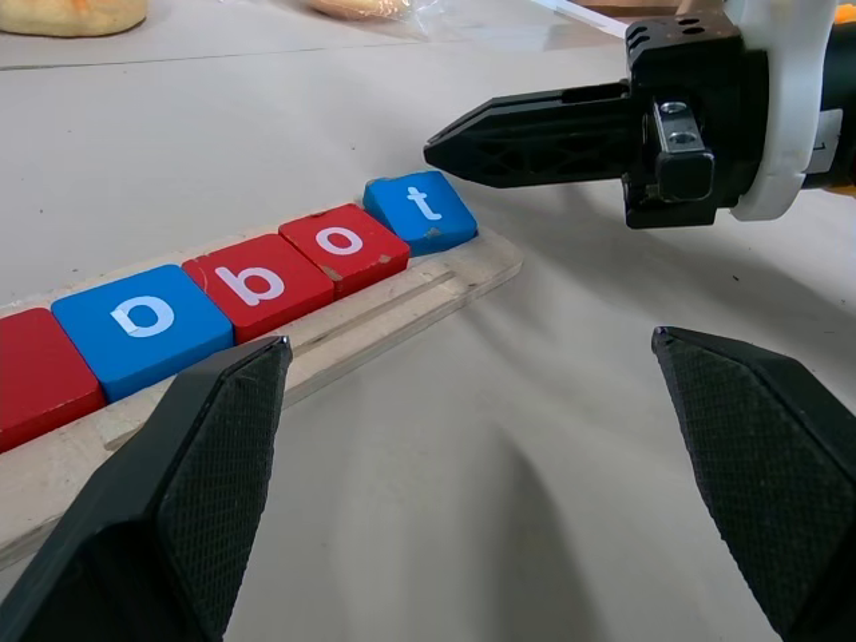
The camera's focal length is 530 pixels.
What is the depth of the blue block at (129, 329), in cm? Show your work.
Physical size ≈ 3.1 cm
Edges: (82, 353), (204, 292)
Size in the image = √((204 - 82)² + (353 - 292)²) = 136 px
Depth = focal length × physical size / size in the image = 530 × 3.1 / 136 = 12.1 cm
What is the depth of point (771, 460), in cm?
6.9
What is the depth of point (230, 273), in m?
0.146
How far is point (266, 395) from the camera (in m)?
0.092
